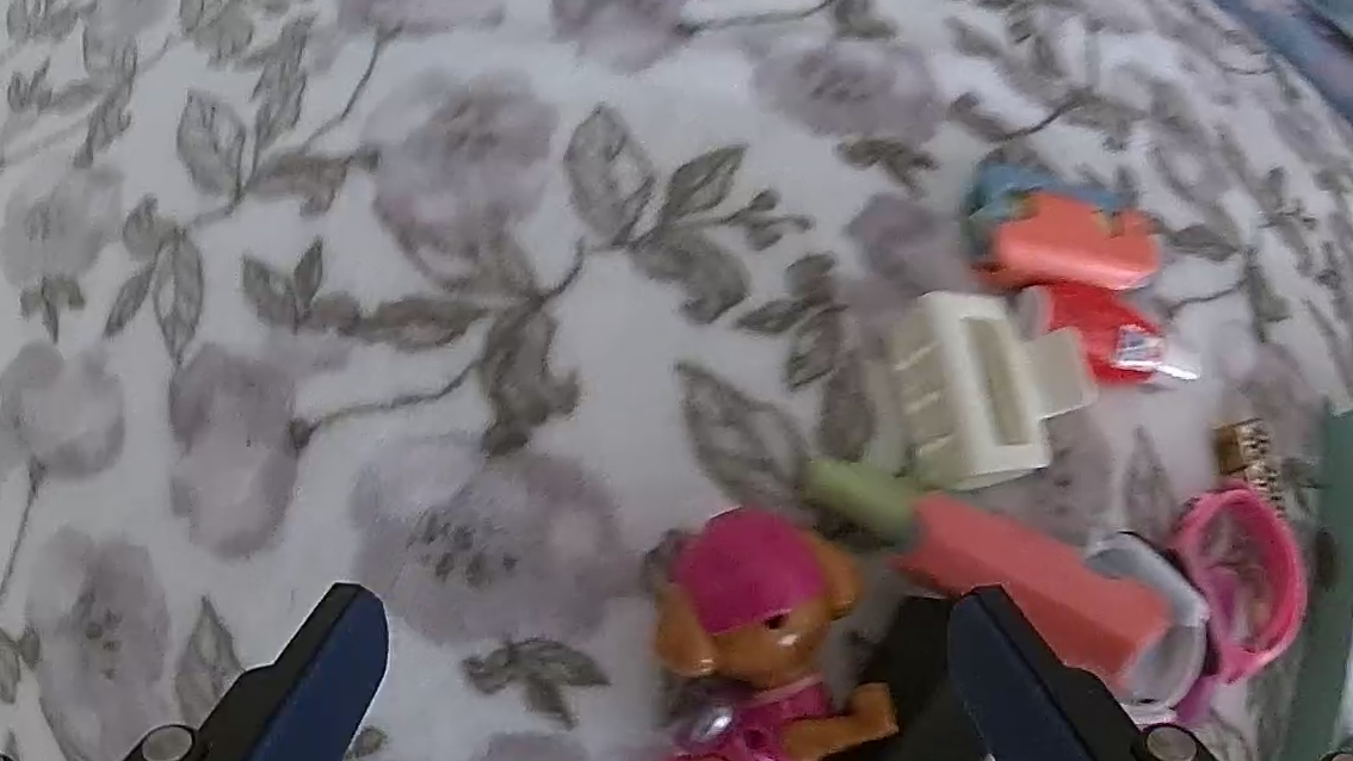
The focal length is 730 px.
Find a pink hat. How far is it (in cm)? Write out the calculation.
Position in the image: (748, 569)
Opposite edges: (689, 595), (806, 539)
Size in the image = sqrt((806 - 689)**2 + (595 - 539)**2) = 130 px
Physical size ~ 2.9 cm
Depth = focal length * physical size / size in the image = 730 * 2.9 / 130 = 16.3 cm
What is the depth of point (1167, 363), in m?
0.203
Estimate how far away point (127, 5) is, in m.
0.237
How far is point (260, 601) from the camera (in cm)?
17.4
